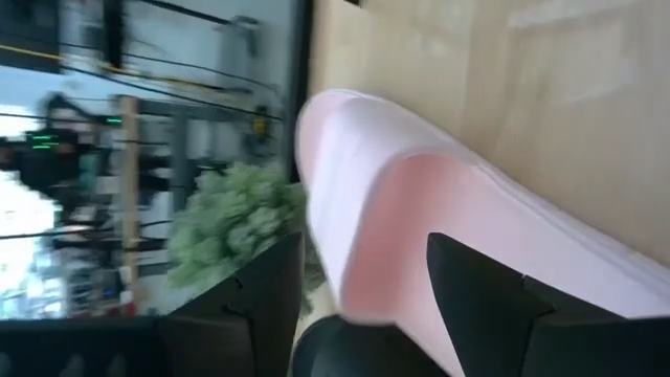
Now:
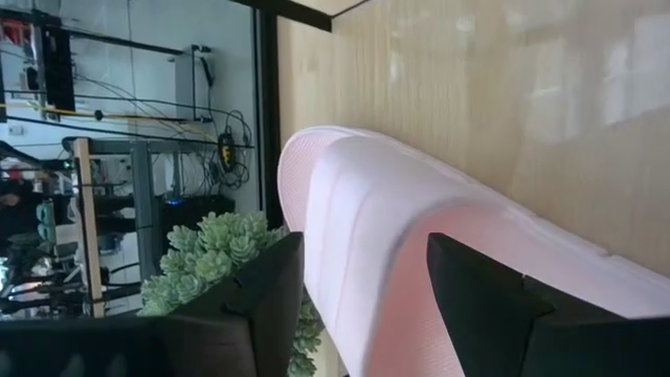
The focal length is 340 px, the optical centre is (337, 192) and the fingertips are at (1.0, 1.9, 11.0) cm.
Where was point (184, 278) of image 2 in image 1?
[208, 213]
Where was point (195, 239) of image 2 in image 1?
[220, 184]
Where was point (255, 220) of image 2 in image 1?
[276, 172]
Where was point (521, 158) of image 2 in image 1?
[505, 129]
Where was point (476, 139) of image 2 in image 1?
[469, 110]
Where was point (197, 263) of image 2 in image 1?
[220, 202]
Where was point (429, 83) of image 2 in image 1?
[439, 59]
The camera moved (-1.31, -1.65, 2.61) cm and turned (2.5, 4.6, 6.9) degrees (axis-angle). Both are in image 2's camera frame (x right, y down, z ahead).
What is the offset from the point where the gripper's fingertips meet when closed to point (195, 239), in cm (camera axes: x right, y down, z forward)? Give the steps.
Match in image 1: (220, 184)
Lens distortion: small
Corrected for the turn = (220, 184) rotated by (-2.5, -4.6, -6.9) degrees = (189, 215)
Shift in y = 215 - 239 = -24 px
Pixels from centre = 215 - 192 = 23 px
Depth = (focal length × move down - pixels from centre × move ahead) / shift = (340 × (-1.65) - 23 × 2.61) / (-24) = (-561 - 60.03) / (-24) = -621.03 / (-24) = 25.9 cm
Right of the camera = (x - centre x) × depth / focal length = (195 - 337) × 25.9 / 340 = -10.8 cm
Down from the camera = (y - centre y) × depth / focal length = (239 - 192) × 25.9 / 340 = 3.6 cm
Offset = (right, down, depth) - fingertips = (-10.8, 3.6, 25.9) - (1.0, 1.9, 11.0) = (-11.8, 1.7, 14.9) cm
If I closed now, would that point be between the fingertips? no
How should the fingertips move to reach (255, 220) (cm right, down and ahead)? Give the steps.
Match in image 1: (276, 172)
Lens distortion: small
Corrected for the turn = (276, 172) rotated by (-2.5, -4.6, -6.9) degrees = (246, 196)
Shift in y = 196 - 220 = -24 px
Pixels from centre = 196 - 192 = 4 px
Depth = (focal length × move down - pixels from centre × move ahead) / shift = (340 × (-1.65) - 4 × 2.61) / (-24) = (-561 - 10.44) / (-24) = -571.44 / (-24) = 23.8 cm
Right of the camera = (x - centre x) × depth / focal length = (255 - 337) × 23.8 / 340 = -5.7 cm
Down from the camera = (y - centre y) × depth / focal length = (220 - 192) × 23.8 / 340 = 2.0 cm
Offset = (right, down, depth) - fingertips = (-5.7, 2.0, 23.8) - (1.0, 1.9, 11.0) = (-6.7, 0.1, 12.8) cm
If I closed now, would that point be between the fingertips? no
